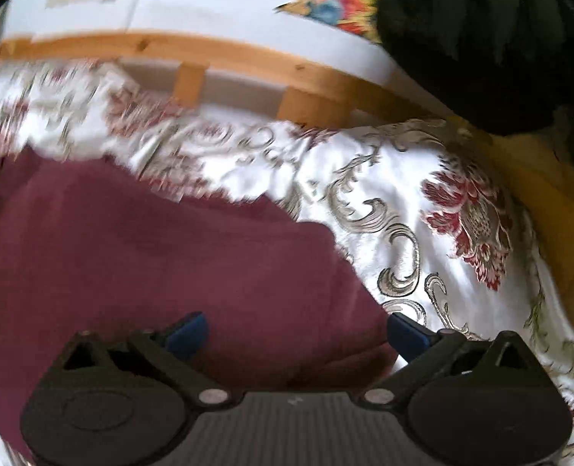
**Question:** What's the z-distance of the maroon garment at (172, 256) from the camera (cm)?
**Answer:** 20.8 centimeters

**Question:** Estimate the camera's range to the spot at pixel (212, 118). Measure in cm.
**Answer:** 45.7 centimeters

